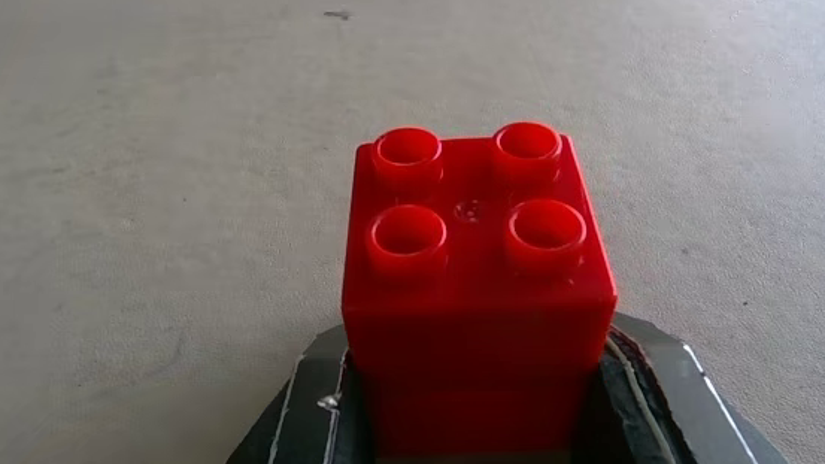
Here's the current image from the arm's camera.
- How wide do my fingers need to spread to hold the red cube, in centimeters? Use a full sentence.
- The red cube measures 3.1 centimetres across.
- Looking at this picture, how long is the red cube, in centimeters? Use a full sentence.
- Based on the photo, the length of the red cube is estimated at 4.5 centimetres.
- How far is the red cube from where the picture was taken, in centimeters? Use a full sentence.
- The scene depth at the red cube is 6.8 centimetres.
